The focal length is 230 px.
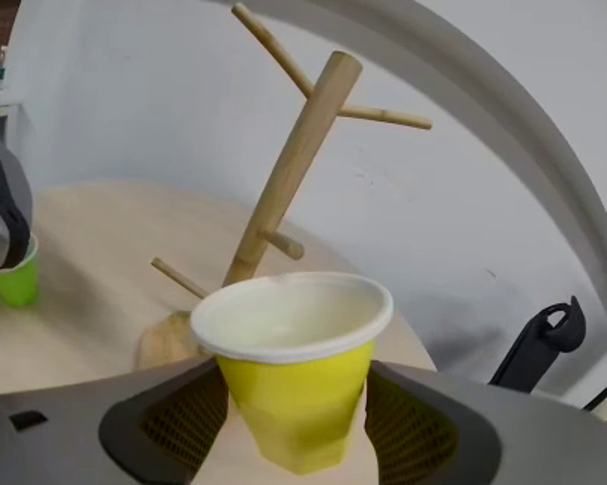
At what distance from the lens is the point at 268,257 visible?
542 millimetres

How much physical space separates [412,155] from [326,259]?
1.432 feet

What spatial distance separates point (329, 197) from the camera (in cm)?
76.2

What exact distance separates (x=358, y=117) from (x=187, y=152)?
817 mm

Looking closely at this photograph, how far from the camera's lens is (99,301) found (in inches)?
9.46

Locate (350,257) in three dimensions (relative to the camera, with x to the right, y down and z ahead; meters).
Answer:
(0.177, 0.056, 0.840)

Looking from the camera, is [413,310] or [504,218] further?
[413,310]

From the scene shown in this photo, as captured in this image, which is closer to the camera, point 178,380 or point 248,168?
point 178,380

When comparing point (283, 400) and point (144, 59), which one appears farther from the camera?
point (144, 59)

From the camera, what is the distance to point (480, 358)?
982 mm

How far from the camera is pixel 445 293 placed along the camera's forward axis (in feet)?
2.80

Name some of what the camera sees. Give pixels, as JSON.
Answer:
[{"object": "green cup", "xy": [17, 277]}, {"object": "yellow cup", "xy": [296, 359]}]

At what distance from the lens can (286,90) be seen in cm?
64.1

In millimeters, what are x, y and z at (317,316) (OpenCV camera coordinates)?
(7, 36, 109)

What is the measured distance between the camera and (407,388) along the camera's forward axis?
0.07 m

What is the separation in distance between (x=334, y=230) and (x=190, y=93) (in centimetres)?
71.8

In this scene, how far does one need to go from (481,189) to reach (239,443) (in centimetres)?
94.1

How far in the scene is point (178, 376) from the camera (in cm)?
7.6
